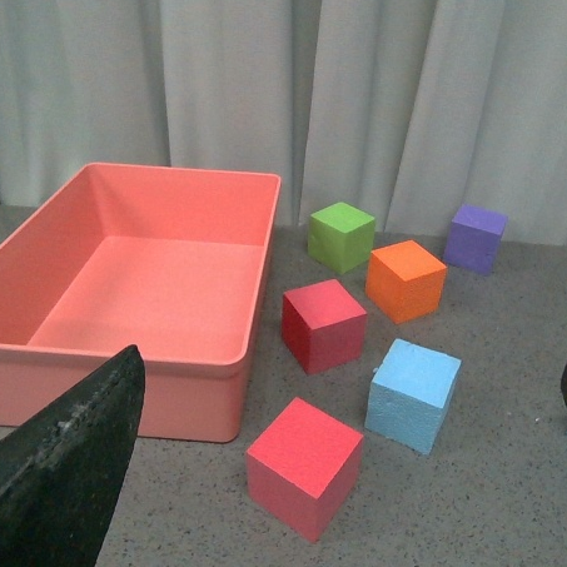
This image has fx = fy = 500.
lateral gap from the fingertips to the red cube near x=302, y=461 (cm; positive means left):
1.1
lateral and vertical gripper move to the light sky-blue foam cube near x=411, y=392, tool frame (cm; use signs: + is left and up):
-7.4, -20.7
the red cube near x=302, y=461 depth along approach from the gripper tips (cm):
14.6
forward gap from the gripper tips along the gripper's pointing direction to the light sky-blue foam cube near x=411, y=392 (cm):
21.1
